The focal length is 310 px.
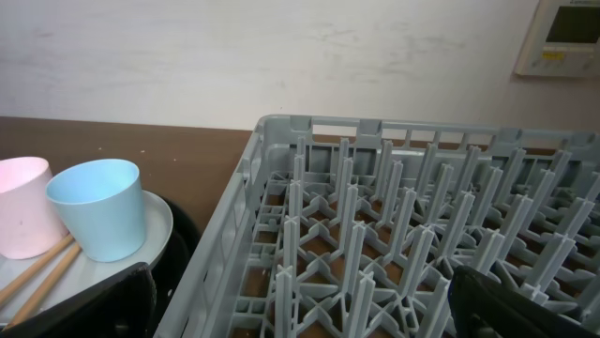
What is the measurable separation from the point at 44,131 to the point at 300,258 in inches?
23.76

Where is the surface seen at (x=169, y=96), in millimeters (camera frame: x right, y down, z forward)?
(-259, -145, 613)

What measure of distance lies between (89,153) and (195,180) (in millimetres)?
223

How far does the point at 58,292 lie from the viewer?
0.904ft

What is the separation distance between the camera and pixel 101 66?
1.948 feet

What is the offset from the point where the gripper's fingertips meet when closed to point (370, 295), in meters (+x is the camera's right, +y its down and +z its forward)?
(0.049, 0.049, 0.106)

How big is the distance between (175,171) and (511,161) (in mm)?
482

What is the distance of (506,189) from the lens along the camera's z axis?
0.396 meters

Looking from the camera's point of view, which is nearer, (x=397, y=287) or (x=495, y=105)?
(x=397, y=287)

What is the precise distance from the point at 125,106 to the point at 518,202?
2.248 feet

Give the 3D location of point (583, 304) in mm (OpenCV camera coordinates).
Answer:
(248, 118, 262)

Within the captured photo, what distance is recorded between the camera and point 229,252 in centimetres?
24.9

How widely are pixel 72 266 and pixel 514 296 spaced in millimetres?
367

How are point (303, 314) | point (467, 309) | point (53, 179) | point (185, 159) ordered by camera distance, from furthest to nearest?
point (185, 159) > point (53, 179) > point (303, 314) > point (467, 309)

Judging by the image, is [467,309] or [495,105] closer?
[467,309]

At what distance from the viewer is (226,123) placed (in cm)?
63.3

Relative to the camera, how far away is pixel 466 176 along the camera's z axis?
39.8cm

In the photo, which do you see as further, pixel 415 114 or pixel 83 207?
pixel 415 114

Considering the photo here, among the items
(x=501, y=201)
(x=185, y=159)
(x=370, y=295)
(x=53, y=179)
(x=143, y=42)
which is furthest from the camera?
(x=143, y=42)

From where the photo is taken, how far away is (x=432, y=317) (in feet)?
0.787

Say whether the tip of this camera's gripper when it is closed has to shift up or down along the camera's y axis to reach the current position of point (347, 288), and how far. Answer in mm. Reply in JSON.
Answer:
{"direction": "down", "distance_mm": 72}

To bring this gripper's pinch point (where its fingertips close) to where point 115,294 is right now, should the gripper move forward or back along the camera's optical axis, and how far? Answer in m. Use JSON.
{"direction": "back", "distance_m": 0.019}

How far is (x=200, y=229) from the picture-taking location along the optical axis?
36.3 cm

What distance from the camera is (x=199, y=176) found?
1.532ft

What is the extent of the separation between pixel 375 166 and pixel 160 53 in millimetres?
449

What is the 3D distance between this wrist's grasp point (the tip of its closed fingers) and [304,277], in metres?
0.207

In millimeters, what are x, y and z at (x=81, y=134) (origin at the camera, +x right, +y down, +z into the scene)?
(-423, -65, 590)
